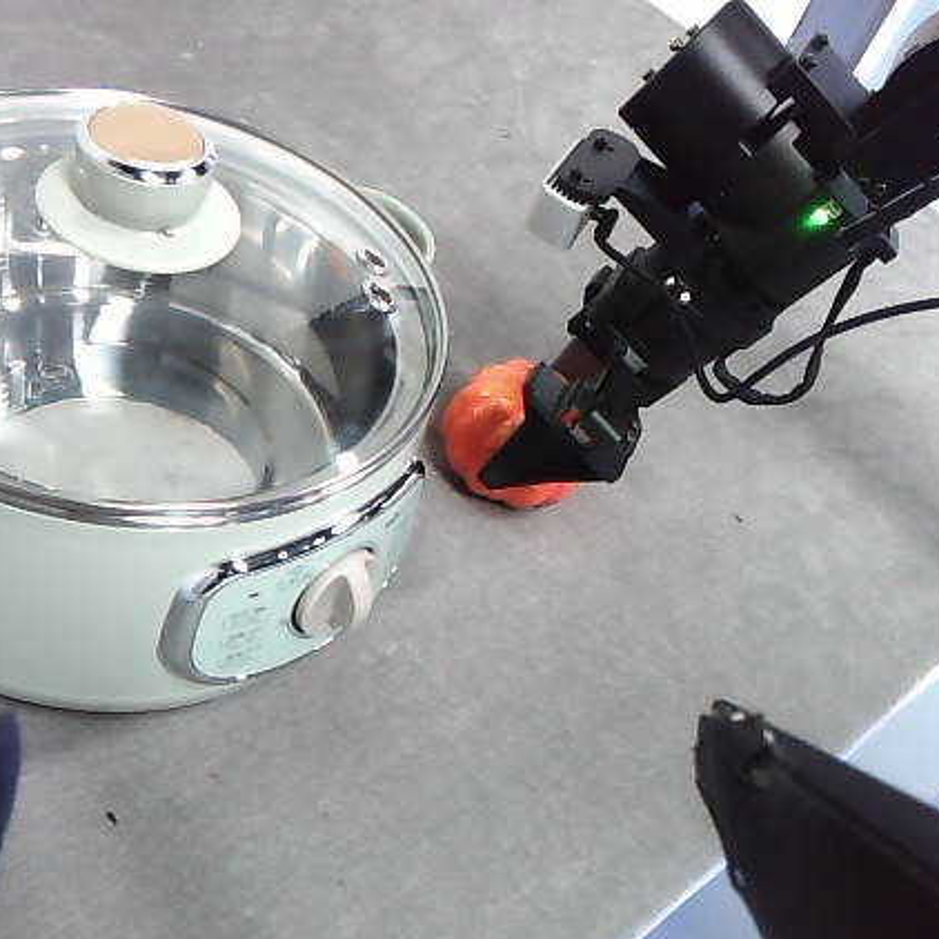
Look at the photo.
[request] What side-to-side motion aligns the claw with the lid knob at [143, 156]?
[reply] 2.8 inches to the left
[request] How far ahead along the tool axis is the lid knob at [143, 156] from the TCP?
[reply] 9.4 inches
[request] in my own camera frame should I move up or down so I'm pointing straight at the lid knob at [143, 156]
[reply] Up
